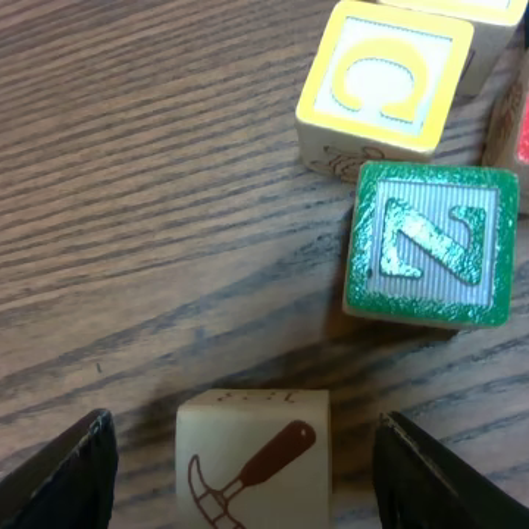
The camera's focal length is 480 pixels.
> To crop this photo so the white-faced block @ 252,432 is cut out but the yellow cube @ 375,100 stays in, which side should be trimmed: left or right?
Left
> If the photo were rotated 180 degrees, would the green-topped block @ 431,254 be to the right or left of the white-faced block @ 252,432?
Left
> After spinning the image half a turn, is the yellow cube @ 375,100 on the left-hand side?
Yes
